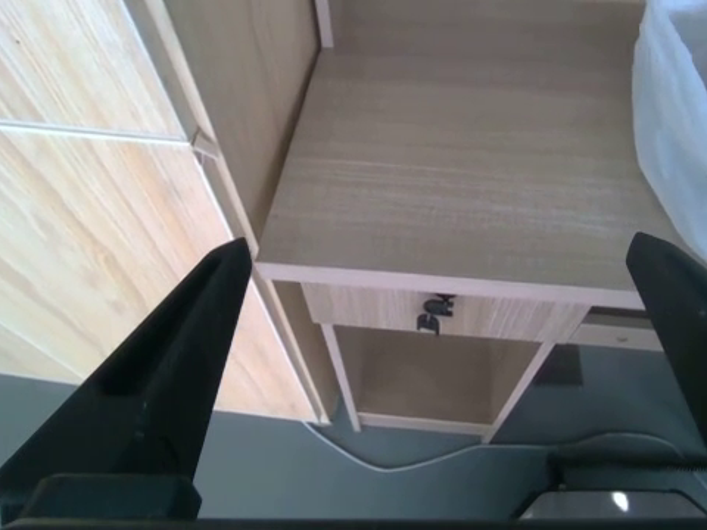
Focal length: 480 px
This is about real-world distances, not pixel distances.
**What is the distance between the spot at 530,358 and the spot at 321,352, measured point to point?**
approximately 368 mm

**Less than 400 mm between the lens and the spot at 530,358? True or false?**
false

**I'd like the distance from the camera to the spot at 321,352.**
approximately 867 mm

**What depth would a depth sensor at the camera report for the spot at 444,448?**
approximately 1039 mm

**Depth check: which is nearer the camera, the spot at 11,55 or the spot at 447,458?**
the spot at 11,55

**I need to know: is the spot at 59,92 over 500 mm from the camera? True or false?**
false

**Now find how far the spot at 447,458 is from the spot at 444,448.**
approximately 22 mm

